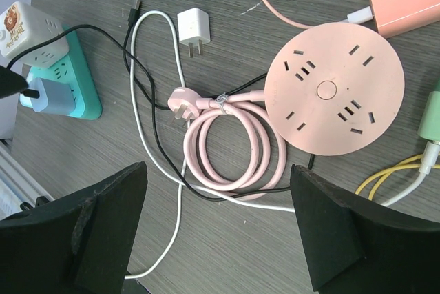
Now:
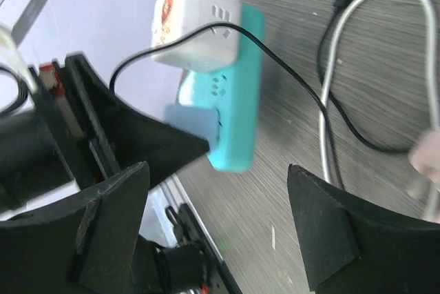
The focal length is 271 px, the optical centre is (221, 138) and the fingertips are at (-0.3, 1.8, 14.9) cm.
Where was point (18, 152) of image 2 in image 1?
out of view
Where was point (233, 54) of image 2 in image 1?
[67, 48]
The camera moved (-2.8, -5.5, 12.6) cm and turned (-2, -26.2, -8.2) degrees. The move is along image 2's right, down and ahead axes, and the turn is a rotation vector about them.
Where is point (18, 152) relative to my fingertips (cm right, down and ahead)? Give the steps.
Same point in image 1: out of view, so can't triangulate
Estimated depth ≈ 15.2 cm
Right of the camera ≈ -11.6 cm
Down from the camera ≈ 0.8 cm
Offset = (right, down, depth) - fingertips = (-11.6, 0.8, 15.2) - (-0.3, 1.8, 14.9) = (-11.3, -1.0, 0.3) cm
Between the fingers? no
